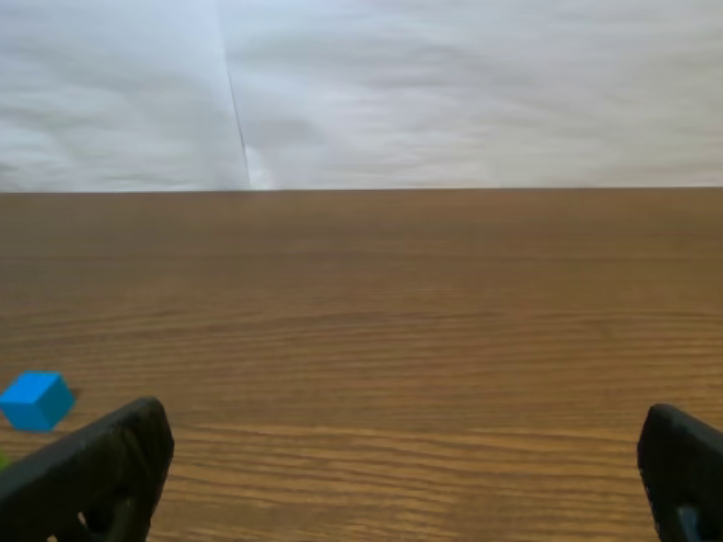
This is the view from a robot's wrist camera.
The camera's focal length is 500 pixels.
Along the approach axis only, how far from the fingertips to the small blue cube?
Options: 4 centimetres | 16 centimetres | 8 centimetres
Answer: 16 centimetres
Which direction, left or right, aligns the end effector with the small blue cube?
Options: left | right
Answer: left
